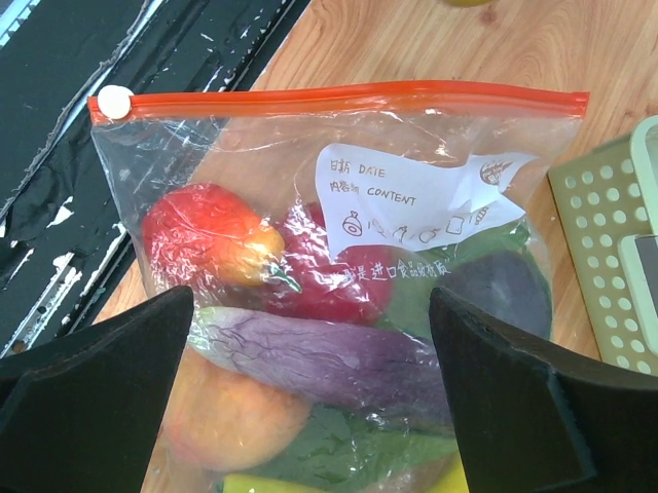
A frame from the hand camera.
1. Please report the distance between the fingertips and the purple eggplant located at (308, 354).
3.5cm.
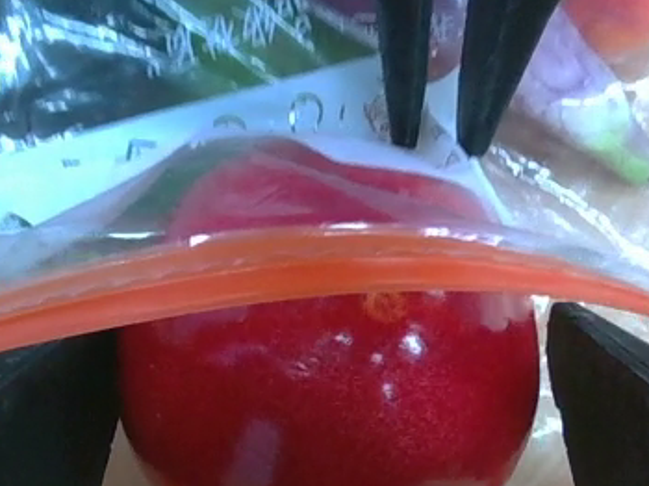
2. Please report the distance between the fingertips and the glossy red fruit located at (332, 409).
5.4cm.
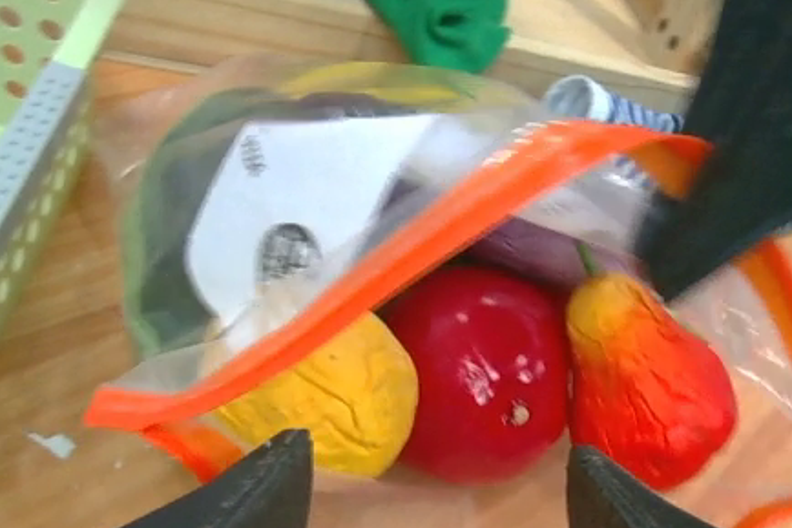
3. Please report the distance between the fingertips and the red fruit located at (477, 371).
7.3cm.
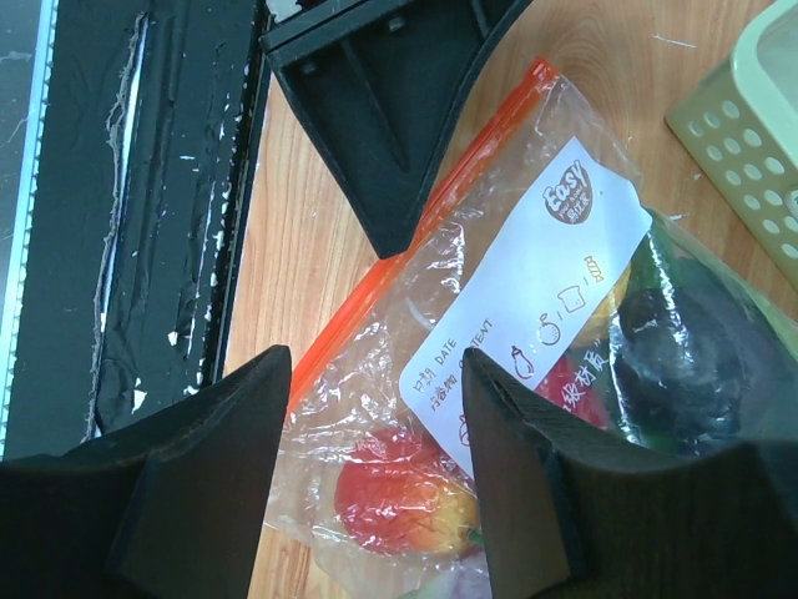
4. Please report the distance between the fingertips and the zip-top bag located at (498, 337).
6.9cm.
